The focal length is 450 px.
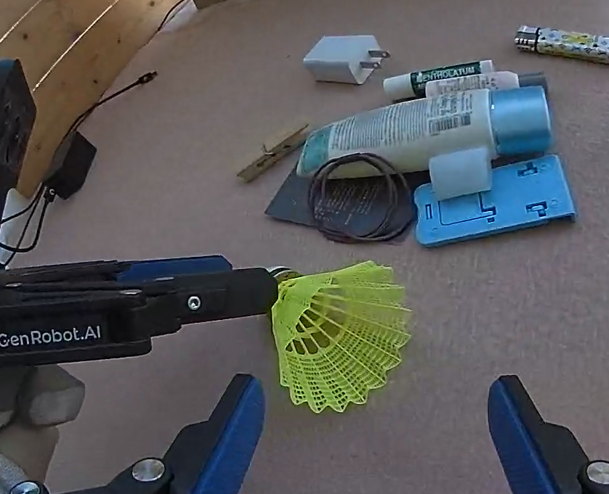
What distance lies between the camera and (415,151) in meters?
0.218

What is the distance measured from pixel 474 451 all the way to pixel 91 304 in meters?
0.146

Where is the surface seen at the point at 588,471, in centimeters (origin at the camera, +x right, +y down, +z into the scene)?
(5.1, 4.2, 6.3)

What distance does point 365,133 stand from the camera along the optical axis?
23.6 cm

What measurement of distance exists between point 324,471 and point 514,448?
0.117m

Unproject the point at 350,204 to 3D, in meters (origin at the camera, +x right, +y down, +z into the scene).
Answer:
(0.025, -0.024, 0.249)

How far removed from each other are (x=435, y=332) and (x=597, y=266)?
7.8 centimetres

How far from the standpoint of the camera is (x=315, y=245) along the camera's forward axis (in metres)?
0.247

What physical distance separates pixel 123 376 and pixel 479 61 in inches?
12.35

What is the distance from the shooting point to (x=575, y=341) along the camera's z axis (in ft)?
0.505

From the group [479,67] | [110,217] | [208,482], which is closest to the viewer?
[208,482]

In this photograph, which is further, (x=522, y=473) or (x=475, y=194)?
(x=475, y=194)

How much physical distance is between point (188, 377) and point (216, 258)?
0.075 metres

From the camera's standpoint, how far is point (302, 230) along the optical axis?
0.844 ft

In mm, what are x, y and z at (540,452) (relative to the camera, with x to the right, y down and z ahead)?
(45, 41, 72)

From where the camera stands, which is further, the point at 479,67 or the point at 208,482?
the point at 479,67

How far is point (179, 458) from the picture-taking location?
0.264ft

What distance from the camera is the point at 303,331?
0.669ft

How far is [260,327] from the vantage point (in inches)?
9.30

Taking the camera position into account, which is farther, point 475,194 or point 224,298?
point 475,194

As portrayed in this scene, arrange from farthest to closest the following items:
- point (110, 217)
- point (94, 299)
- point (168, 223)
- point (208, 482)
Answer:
point (110, 217) → point (168, 223) → point (94, 299) → point (208, 482)

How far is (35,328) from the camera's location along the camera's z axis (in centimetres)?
11.0

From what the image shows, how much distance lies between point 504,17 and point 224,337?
294 millimetres
